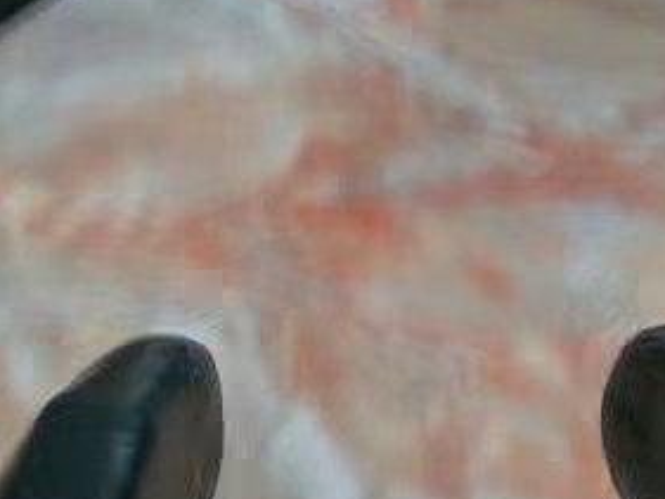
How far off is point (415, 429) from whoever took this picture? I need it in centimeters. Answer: ~29.9 cm
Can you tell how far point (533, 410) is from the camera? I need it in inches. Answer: ~12.6 in
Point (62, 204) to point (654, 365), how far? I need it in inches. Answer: ~11.2 in
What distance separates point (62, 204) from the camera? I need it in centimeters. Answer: ~34.6 cm
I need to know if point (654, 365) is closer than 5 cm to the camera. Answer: nope
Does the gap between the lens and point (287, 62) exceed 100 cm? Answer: nope
